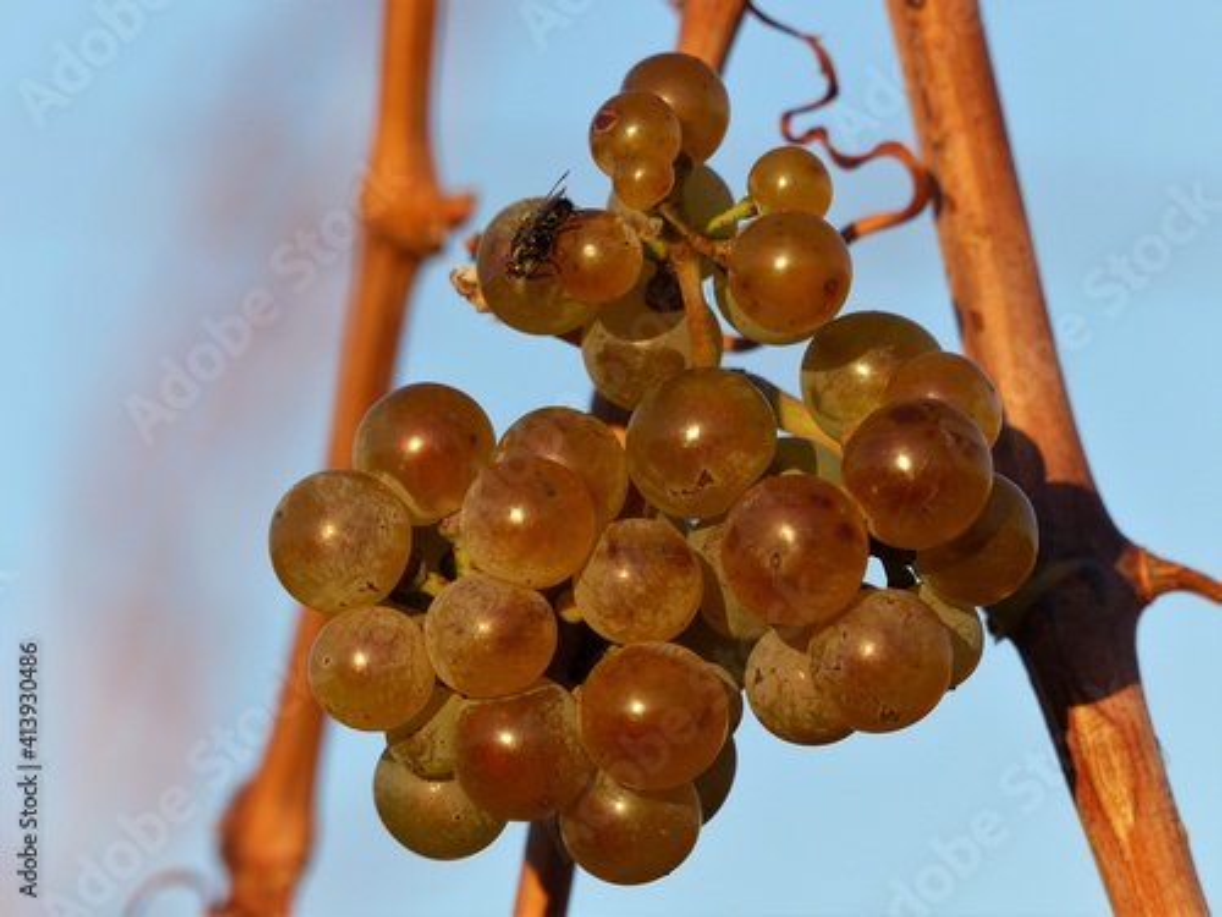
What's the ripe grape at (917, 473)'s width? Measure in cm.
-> 1.3 cm
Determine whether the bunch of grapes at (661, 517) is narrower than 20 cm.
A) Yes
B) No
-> A
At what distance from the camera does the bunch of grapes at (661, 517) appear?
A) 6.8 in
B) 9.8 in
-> B
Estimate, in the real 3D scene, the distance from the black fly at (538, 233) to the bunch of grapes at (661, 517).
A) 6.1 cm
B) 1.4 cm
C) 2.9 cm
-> C
